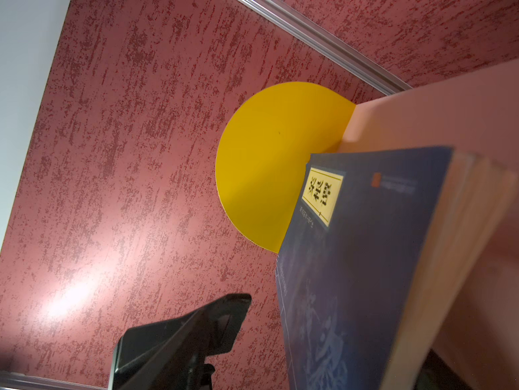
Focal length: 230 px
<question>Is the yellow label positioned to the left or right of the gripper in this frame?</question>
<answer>right</answer>
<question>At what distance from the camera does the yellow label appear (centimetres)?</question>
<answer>16.1</answer>
